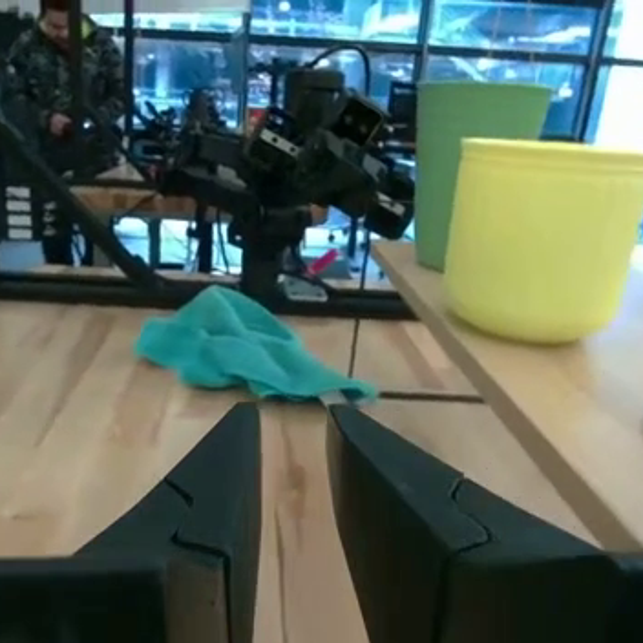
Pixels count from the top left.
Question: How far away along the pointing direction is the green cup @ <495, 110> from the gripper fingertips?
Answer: Roughly 0.292 m ahead of the tips.

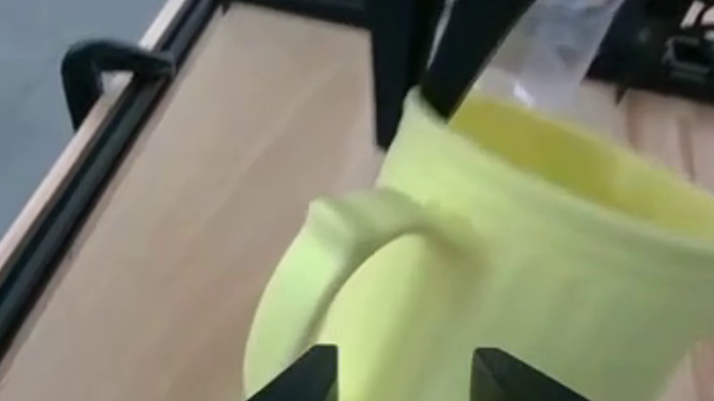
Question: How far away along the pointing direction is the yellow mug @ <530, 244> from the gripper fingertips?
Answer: Roughly 0.020 m ahead of the tips.

